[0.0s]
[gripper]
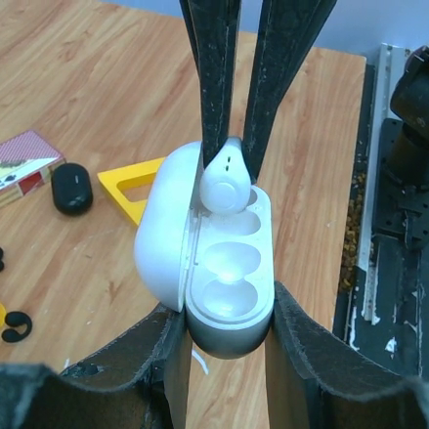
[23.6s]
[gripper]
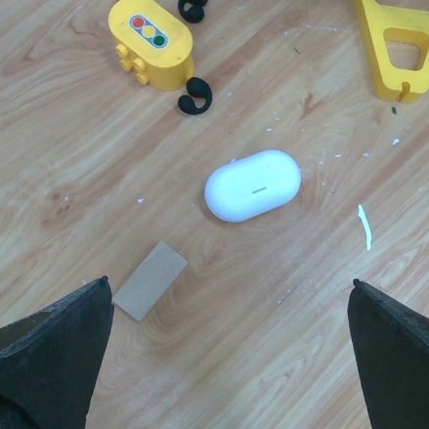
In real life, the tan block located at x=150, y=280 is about 2 inches long.
